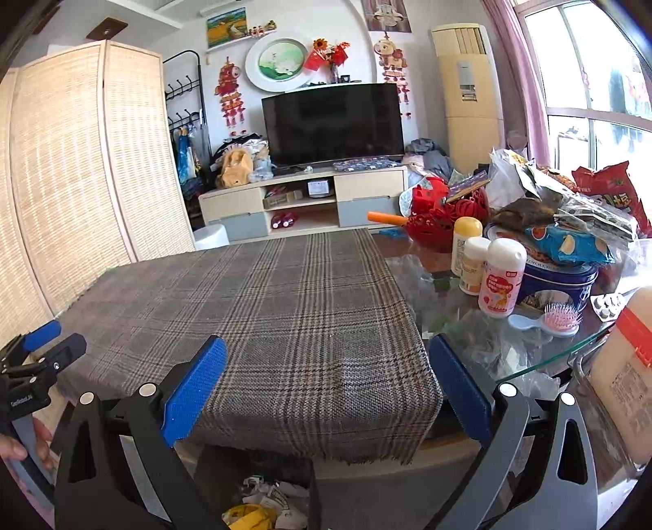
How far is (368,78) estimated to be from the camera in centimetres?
163.6

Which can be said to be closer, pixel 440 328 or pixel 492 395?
pixel 492 395

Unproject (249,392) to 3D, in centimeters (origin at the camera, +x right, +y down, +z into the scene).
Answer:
(-8.5, 13.9, 24.7)

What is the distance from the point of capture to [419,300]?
0.391 meters

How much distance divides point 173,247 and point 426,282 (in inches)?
48.20

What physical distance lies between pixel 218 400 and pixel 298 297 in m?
0.218

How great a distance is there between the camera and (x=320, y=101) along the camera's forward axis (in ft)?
5.343

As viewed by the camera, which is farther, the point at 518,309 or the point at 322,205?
the point at 322,205

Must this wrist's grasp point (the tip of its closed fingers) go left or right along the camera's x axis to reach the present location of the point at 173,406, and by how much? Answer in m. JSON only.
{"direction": "left", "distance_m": 0.050}

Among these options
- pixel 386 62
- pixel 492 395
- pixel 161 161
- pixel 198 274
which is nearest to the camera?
pixel 492 395

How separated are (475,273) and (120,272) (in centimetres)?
102.4

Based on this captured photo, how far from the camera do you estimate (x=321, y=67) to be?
1.599 metres

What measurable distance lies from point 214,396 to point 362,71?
7.525ft

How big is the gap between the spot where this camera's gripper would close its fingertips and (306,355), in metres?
0.182

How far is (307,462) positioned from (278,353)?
0.182m

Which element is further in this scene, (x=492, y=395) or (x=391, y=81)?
(x=391, y=81)

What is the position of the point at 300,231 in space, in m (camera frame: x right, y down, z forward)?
(-0.176, -0.255, 1.734)

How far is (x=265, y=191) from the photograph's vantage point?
5.526ft

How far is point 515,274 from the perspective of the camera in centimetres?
25.3

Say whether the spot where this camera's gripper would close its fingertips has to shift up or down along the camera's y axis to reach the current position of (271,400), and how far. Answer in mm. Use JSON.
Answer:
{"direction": "down", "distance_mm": 104}

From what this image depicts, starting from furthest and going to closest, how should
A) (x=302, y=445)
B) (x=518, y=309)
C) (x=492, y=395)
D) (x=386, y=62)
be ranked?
(x=386, y=62)
(x=518, y=309)
(x=302, y=445)
(x=492, y=395)

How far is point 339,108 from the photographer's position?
5.427ft

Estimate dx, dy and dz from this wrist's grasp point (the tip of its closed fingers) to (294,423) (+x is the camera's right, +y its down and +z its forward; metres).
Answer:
(-0.032, 0.123, 0.092)

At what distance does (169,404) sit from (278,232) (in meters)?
1.751

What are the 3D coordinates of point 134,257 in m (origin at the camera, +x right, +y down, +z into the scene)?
(-0.835, -0.046, 0.866)

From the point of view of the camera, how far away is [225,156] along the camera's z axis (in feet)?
5.259

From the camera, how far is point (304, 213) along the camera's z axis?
1.943m
